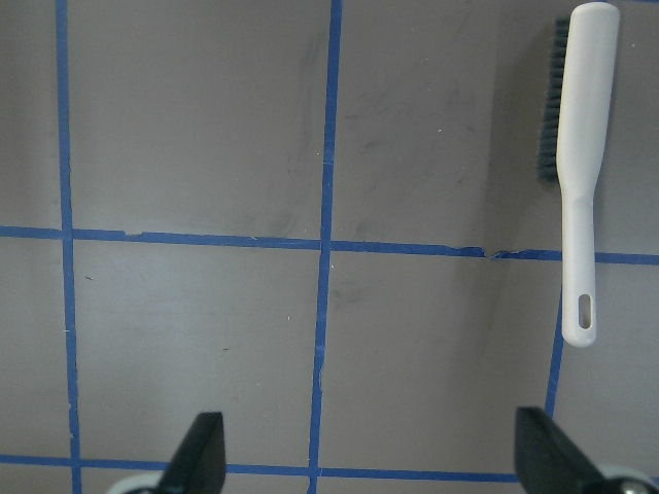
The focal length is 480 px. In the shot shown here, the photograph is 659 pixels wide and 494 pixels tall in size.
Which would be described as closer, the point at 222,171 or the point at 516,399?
the point at 222,171

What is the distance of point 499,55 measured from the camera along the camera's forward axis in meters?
0.428

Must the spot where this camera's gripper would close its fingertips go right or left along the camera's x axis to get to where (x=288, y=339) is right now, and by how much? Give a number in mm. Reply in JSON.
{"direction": "left", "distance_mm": 54}

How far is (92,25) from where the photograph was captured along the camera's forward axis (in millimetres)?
420

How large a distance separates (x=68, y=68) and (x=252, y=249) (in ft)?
0.755

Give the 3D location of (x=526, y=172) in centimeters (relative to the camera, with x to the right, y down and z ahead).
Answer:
(18.3, -7.1, 44.7)

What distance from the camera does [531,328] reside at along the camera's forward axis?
0.473 meters

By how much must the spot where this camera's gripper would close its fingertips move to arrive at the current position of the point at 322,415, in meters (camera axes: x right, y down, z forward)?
(-0.020, 0.112, 0.327)

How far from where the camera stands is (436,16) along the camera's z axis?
1.385ft

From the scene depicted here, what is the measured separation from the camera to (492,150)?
443 millimetres

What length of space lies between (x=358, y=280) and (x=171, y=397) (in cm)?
22.4

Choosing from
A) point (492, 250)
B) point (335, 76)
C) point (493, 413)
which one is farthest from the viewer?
point (493, 413)

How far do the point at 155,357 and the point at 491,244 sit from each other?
1.138 ft

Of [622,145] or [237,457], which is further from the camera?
[237,457]

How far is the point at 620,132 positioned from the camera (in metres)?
0.441

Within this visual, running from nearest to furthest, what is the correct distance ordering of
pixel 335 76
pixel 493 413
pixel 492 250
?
pixel 335 76, pixel 492 250, pixel 493 413

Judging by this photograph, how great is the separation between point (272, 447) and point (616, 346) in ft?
1.190

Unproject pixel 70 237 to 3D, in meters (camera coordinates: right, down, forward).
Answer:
(-0.247, -0.011, 0.453)

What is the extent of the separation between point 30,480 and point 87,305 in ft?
0.673

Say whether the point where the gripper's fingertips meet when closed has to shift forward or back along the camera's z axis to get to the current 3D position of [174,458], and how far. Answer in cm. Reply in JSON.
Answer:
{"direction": "back", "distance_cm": 4.2}

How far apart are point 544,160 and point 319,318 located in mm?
259

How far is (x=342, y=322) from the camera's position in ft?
1.543

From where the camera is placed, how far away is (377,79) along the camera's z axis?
1.414 ft

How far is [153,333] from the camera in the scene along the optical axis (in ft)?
1.544

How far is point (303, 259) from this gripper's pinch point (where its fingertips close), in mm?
305

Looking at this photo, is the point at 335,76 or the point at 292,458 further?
the point at 292,458

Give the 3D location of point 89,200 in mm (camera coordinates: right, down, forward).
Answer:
(-226, -45, 447)
